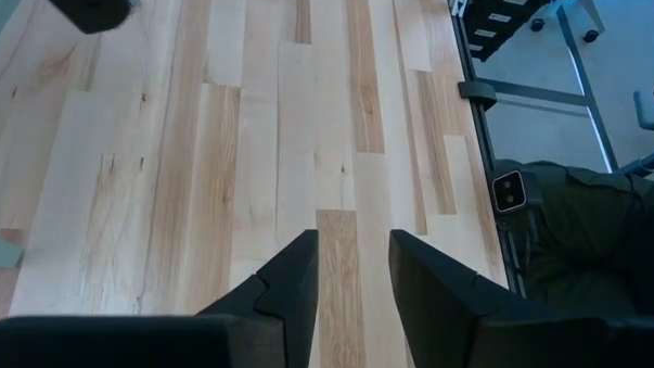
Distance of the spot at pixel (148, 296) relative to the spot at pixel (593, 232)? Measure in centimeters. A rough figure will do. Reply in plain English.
The spot at pixel (593, 232) and the spot at pixel (148, 296) are 80 centimeters apart.
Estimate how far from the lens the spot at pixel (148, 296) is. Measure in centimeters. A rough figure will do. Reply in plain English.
The spot at pixel (148, 296) appears at a camera distance of 32 centimeters.
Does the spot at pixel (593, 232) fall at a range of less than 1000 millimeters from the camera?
Yes
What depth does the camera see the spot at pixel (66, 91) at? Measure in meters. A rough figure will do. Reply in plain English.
The distance between the lens and the spot at pixel (66, 91) is 0.37 meters.
